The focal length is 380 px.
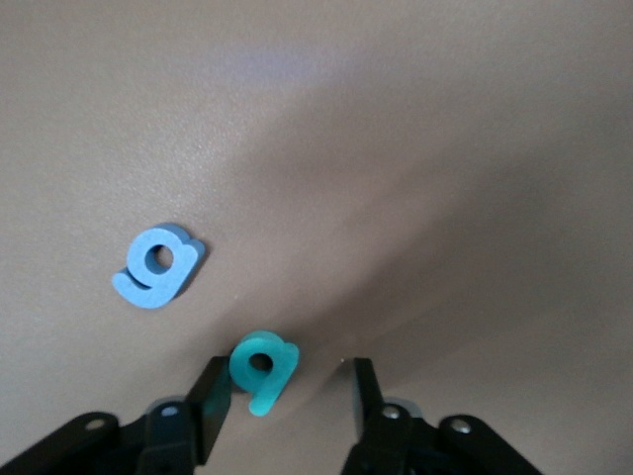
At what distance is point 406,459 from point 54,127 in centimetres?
16.4

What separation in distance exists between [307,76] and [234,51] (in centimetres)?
2.7

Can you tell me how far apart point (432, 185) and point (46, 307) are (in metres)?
0.162

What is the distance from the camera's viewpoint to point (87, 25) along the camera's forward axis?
0.447 feet

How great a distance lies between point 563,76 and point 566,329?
0.098 meters

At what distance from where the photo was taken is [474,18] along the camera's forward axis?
0.134m

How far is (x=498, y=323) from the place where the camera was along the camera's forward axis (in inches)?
6.11

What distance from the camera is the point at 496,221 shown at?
14.8 centimetres

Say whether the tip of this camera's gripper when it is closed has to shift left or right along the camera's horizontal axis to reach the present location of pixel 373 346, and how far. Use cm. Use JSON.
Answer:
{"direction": "right", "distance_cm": 3.3}

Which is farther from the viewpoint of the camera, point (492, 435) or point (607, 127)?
point (607, 127)

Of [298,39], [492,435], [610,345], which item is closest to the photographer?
[492,435]

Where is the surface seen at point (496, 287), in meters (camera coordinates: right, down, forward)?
(0.071, 0.019, 0.152)

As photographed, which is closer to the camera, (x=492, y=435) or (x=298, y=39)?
(x=492, y=435)

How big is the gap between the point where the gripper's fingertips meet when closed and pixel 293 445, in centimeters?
3.1

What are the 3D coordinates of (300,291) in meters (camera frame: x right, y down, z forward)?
(-0.008, 0.021, 0.153)

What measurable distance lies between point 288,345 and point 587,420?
13.3 centimetres

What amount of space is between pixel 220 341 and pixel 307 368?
0.038 meters

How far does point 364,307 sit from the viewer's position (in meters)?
0.154

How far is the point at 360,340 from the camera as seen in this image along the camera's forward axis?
6.18 inches

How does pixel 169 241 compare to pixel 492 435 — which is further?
pixel 169 241

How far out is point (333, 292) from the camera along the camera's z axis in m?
0.153

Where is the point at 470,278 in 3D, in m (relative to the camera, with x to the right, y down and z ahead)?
(0.060, 0.016, 0.152)

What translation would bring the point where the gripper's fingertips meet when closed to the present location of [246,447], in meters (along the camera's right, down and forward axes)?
(-0.021, 0.032, 0.003)

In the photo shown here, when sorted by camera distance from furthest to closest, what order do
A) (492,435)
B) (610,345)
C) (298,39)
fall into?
(610,345) > (298,39) > (492,435)

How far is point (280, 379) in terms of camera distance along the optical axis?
152 millimetres

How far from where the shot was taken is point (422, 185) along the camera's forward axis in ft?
0.477

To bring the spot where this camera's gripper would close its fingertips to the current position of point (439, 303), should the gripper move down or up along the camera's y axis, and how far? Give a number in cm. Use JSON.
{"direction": "up", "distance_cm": 3.4}
